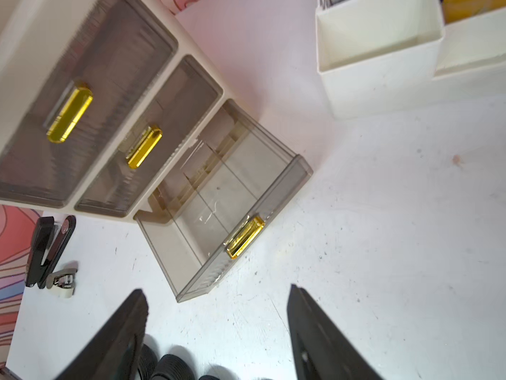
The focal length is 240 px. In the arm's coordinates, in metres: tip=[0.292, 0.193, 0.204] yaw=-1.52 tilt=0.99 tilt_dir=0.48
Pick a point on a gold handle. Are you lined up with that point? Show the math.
Gold handle: at (70, 114)
Where the gripper would land if lowered vertically: (322, 286)
Error right in the image ≈ -0.134 m
Error up in the image ≈ 0.118 m
Image right, in the arm's axes = (cos(yaw), sin(yaw)) = (cos(-1.52), sin(-1.52)) = (0.051, -0.999)
Image up, in the arm's axes = (-sin(yaw), cos(yaw)) = (0.999, 0.051)
Move = error right * image right + error up * image up = -0.134 * (0.051, -0.999) + 0.118 * (0.999, 0.051) = (0.111, 0.140) m
Target = tip + move = (0.292, 0.193) + (0.111, 0.140) = (0.403, 0.333) m
Length of the move = sqrt(0.111^2 + 0.140^2) = 0.179 m
Lined up (within 0.02 m)? 0.179 >= 0.02, so no
